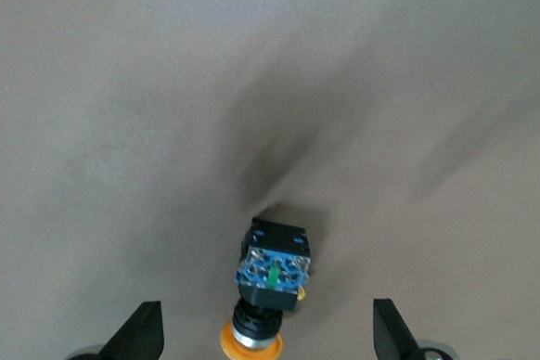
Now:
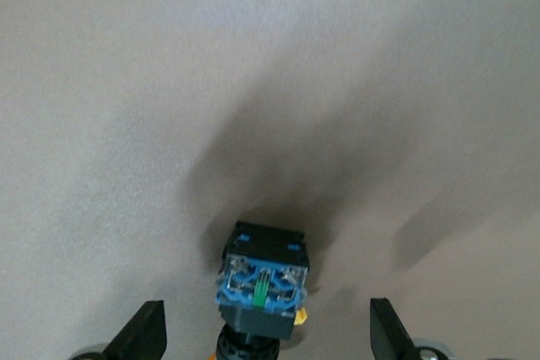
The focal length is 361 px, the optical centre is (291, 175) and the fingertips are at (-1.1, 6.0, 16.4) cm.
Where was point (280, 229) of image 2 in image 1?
[287, 225]
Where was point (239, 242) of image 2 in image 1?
[257, 237]
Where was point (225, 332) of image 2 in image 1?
[242, 305]
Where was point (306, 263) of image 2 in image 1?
[308, 253]
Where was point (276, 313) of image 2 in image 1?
[284, 291]
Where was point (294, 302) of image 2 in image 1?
[298, 283]
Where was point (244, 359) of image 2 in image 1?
[257, 326]
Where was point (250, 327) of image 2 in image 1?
[263, 301]
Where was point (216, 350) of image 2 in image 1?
[233, 317]
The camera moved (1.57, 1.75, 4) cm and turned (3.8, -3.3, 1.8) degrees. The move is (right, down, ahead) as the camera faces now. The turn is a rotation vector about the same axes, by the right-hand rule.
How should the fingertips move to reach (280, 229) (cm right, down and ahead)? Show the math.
Same point in image 1: (287, 225)
Lens distortion: small
With the camera's turn undone = (287, 225) rotated by (-3.8, 3.3, -1.8) degrees = (310, 250)
Disparity in x = 310 − 280 = 30 px
Pixels from centre = 310 − 291 = 19 px
Depth = (focal length × move right − pixels from centre × move ahead) / disparity = (361 × 1.57 − 19 × 4) / 30 = (566.77 − 76) / 30 = 490.77 / 30 = 16.4 cm
Right of the camera = (x − centre x) × depth / focal length = (280 − 291) × 16.4 / 361 = -0.5 cm
Down from the camera = (y − centre y) × depth / focal length = (229 − 175) × 16.4 / 361 = 2.5 cm
Offset = (right, down, depth) − fingertips = (-0.5, 2.5, 16.4) − (-1.1, 6.0, 16.4) = (0.6, -3.5, 0.0) cm
Between the fingers? no
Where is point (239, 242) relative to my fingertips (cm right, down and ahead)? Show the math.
Same point in image 1: (257, 237)
Lens distortion: small
With the camera's turn undone = (257, 237) rotated by (-3.8, 3.3, -1.8) degrees = (280, 262)
Disparity in x = 280 − 239 = 41 px
Pixels from centre = 280 − 291 = -11 px
Depth = (focal length × move right − pixels from centre × move ahead) / disparity = (361 × 1.57 − (-11) × 4) / 41 = (566.77 − (-44)) / 41 = 610.77 / 41 = 14.9 cm
Right of the camera = (x − centre x) × depth / focal length = (239 − 291) × 14.9 / 361 = -2.1 cm
Down from the camera = (y − centre y) × depth / focal length = (242 − 175) × 14.9 / 361 = 2.8 cm
Offset = (right, down, depth) − fingertips = (-2.1, 2.8, 14.9) − (-1.1, 6.0, 16.4) = (-1.0, -3.2, -1.5) cm
Between the fingers? no
